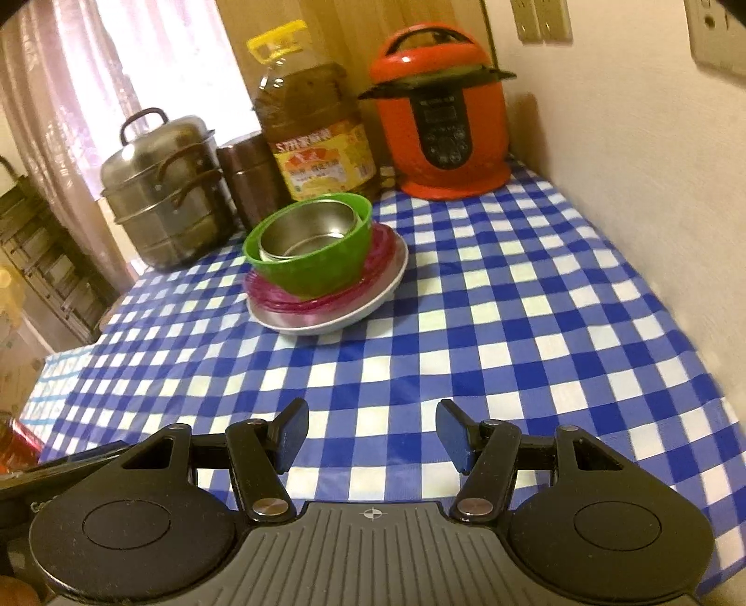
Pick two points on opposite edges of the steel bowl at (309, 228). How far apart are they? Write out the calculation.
Actual size ≈ 11.7 cm
Edge pixels: (259, 241), (356, 215)
Size in pixels = sqrt((356 - 259)^2 + (241 - 215)^2) = 100 px
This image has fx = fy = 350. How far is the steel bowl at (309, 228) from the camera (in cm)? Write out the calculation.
Depth = focal length * actual size / size in pixels = 350 * 11.7 / 100 = 40.9 cm
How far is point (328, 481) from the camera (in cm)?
25.2
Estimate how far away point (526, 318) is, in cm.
31.8
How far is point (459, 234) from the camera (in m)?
0.456
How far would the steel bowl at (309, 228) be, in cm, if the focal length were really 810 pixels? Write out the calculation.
Depth = focal length * actual size / size in pixels = 810 * 11.7 / 100 = 94.8 cm
